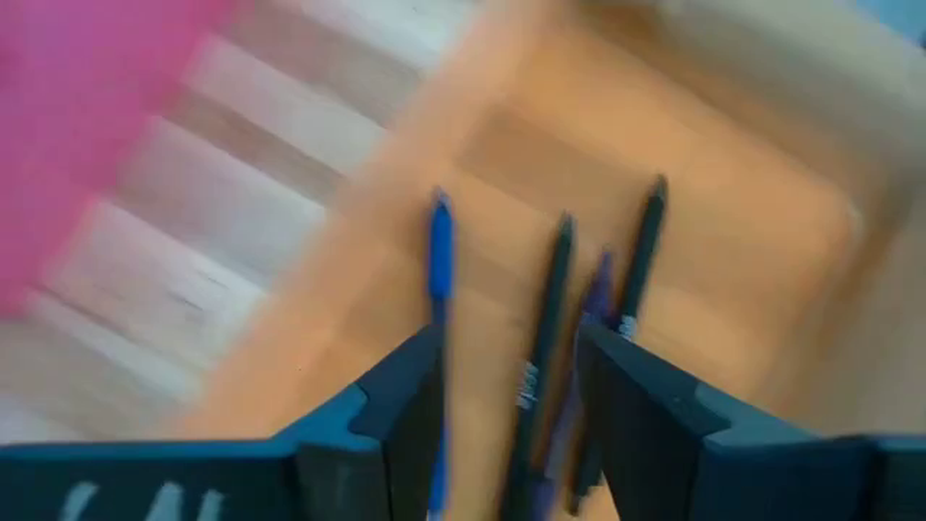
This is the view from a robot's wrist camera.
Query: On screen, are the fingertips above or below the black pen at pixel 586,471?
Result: Above
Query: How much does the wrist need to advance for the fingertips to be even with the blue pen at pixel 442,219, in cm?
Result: 9.8
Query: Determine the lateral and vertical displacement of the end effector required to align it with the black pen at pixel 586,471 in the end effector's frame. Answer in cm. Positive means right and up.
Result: (3.7, -9.6)
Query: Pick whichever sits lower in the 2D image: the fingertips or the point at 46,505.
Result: The point at 46,505
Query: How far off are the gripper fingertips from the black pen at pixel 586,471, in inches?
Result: 4.6
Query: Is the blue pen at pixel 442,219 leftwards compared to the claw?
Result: Yes
